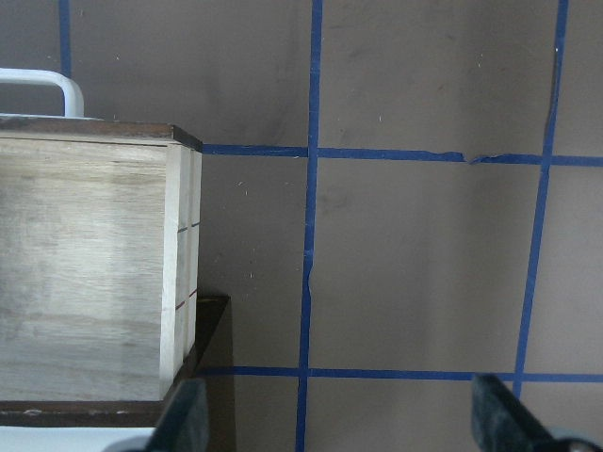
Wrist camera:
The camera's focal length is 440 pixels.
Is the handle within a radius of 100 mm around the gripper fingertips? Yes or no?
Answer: no
